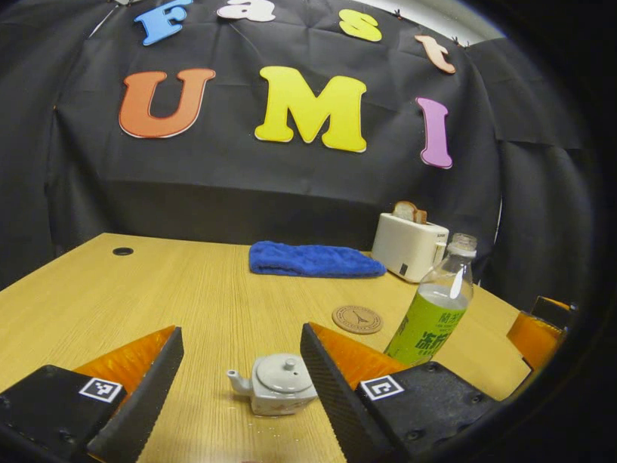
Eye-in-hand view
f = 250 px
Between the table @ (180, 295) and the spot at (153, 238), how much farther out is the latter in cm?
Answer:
23.5
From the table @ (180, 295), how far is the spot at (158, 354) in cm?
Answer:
28.4
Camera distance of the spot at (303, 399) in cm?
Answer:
12.8
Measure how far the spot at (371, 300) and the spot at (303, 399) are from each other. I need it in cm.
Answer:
33.4
